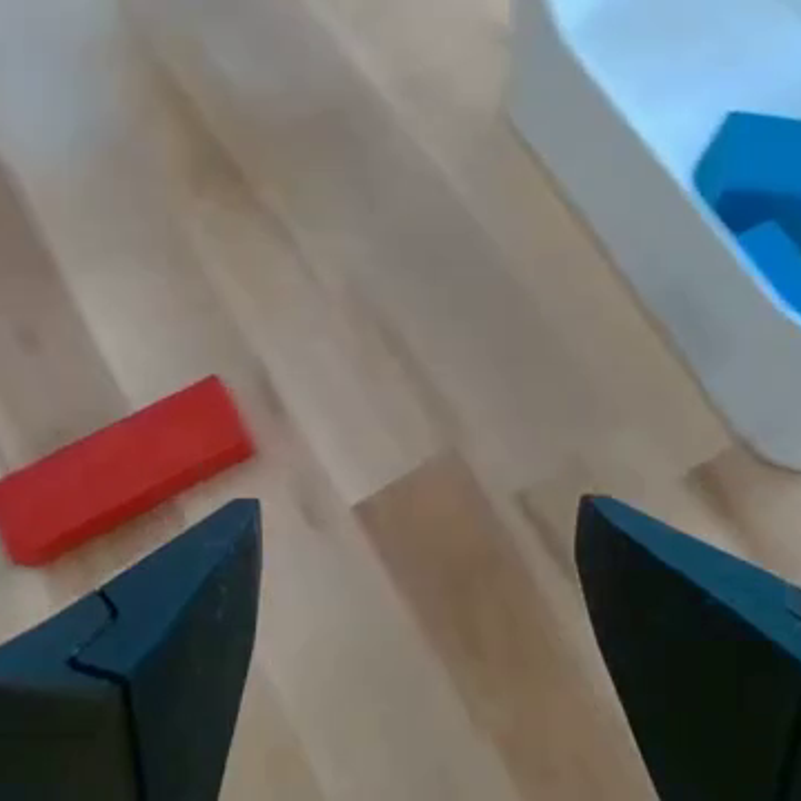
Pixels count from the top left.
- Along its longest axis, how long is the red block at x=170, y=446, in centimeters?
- Looks like 7.5 cm.
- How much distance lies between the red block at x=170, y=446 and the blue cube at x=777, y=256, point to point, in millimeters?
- Around 189 mm.
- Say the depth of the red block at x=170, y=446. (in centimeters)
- I'd estimate 21.3 cm.
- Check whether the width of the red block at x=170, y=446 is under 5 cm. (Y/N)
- Y.
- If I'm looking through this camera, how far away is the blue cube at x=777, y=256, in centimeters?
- 21.3 cm, roughly.
